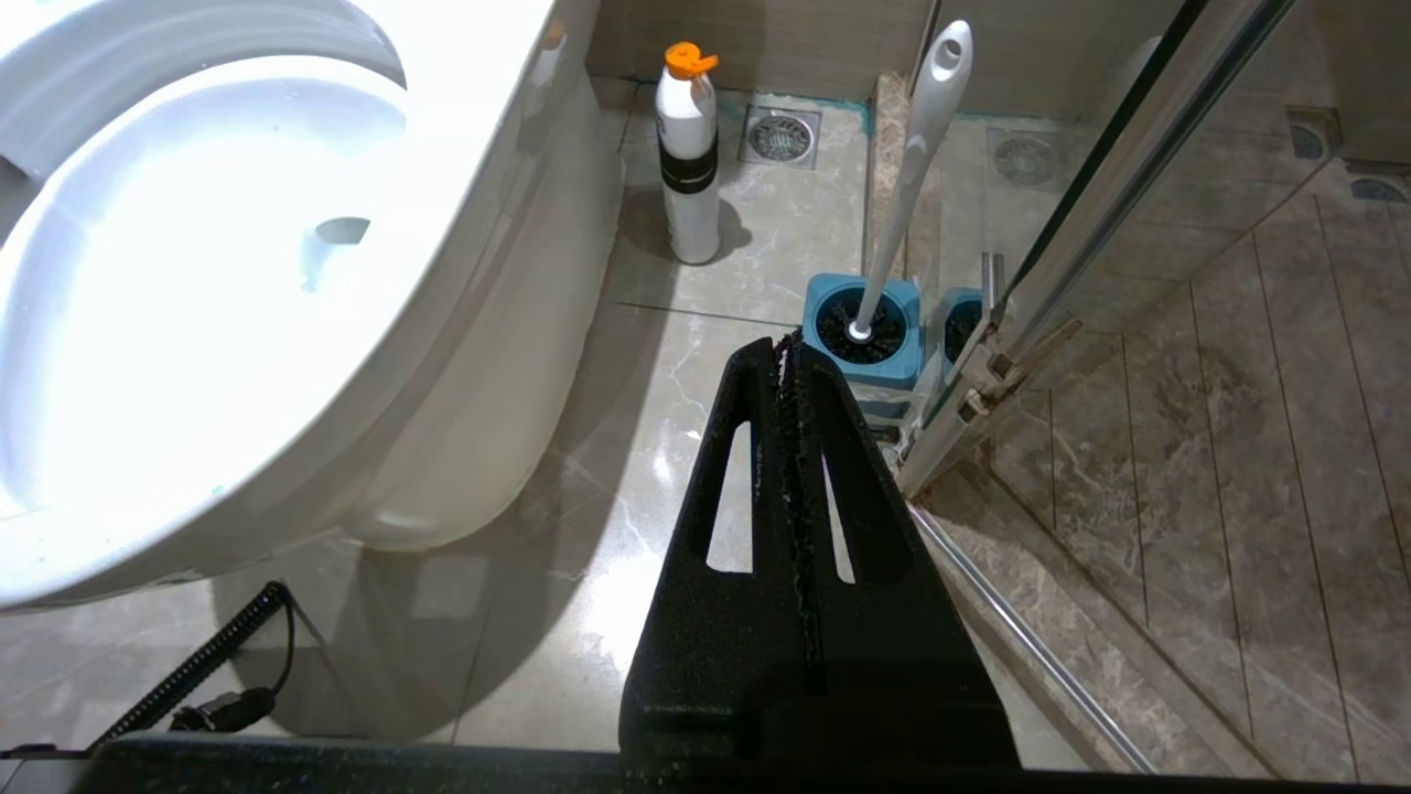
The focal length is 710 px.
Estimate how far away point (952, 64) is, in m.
0.382
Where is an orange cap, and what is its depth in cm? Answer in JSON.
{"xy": [688, 64], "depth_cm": 59.8}
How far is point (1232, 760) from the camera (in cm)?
58.5
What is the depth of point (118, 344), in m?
0.481
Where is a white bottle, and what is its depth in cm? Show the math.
Pixel: (688, 139)
Opposite edges: (660, 153), (717, 152)
Span in pixels = sqrt((717 - 660)**2 + (153 - 152)**2) = 57 px
True span ~ 5.5 cm
Depth = focal length * true span / span in pixels = 710 * 5.5 / 57 = 68.5 cm
